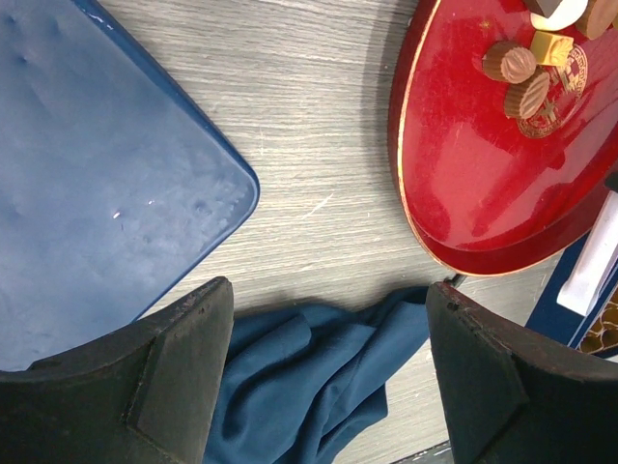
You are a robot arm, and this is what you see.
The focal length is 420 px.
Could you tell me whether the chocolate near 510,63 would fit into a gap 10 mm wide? No.
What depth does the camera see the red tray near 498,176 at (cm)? Approximately 33.5 cm.
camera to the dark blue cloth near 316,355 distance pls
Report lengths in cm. It's roughly 30.0 cm from the lens.
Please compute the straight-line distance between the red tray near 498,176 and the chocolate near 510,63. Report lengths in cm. 9.8 cm or so.
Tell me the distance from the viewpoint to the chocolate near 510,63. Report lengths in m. Maybe 0.260 m.
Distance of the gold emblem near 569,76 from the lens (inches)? Roughly 12.2 in from the viewpoint.
